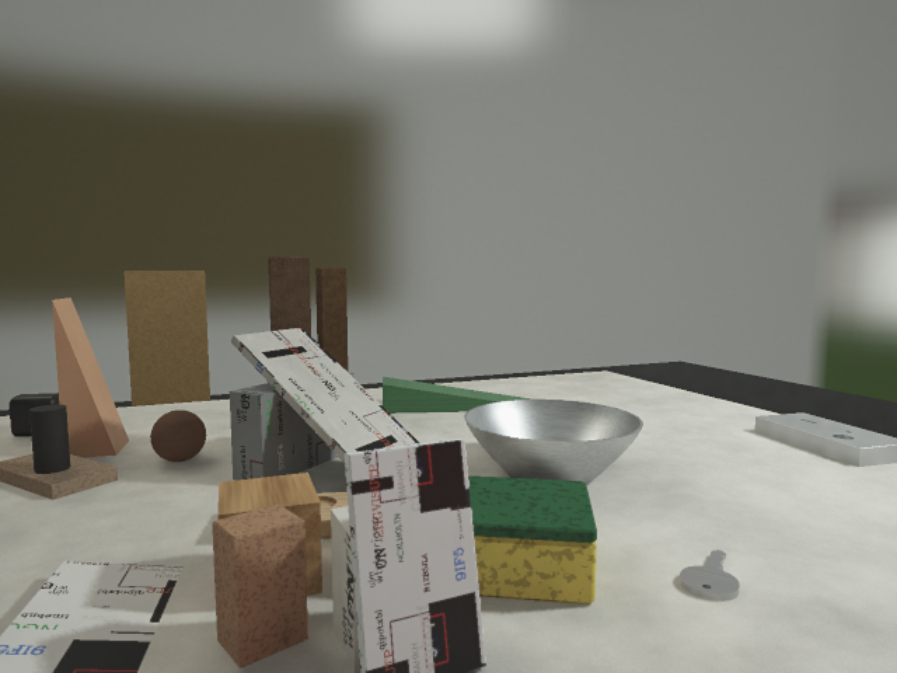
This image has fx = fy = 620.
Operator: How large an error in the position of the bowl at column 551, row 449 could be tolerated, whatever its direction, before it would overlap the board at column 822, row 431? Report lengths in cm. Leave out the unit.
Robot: 16.7
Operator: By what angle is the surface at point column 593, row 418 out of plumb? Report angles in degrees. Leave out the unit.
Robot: 34
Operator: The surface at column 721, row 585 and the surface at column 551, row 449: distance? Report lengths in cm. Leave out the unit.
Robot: 12.8
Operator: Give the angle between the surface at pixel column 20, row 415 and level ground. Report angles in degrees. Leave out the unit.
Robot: 90
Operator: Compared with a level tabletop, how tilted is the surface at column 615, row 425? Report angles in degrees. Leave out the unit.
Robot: 56
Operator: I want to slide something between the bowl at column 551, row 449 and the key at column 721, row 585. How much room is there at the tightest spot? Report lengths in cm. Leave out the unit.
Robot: 9.1
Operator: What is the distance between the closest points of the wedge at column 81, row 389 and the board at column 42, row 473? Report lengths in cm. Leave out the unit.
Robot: 0.7
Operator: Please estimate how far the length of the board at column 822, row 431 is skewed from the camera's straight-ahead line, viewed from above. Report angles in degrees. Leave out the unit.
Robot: 16
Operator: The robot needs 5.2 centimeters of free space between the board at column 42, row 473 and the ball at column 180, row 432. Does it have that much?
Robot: no
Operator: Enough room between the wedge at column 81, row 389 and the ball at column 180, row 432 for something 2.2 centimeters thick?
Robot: yes
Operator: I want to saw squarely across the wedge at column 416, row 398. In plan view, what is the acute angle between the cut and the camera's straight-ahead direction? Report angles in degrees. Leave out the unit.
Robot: 6
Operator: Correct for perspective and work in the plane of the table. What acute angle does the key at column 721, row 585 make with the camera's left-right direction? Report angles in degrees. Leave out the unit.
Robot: 50
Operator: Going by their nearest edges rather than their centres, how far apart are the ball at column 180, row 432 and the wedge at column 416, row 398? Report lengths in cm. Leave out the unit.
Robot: 19.2
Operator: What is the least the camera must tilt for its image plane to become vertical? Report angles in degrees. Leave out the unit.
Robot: 6
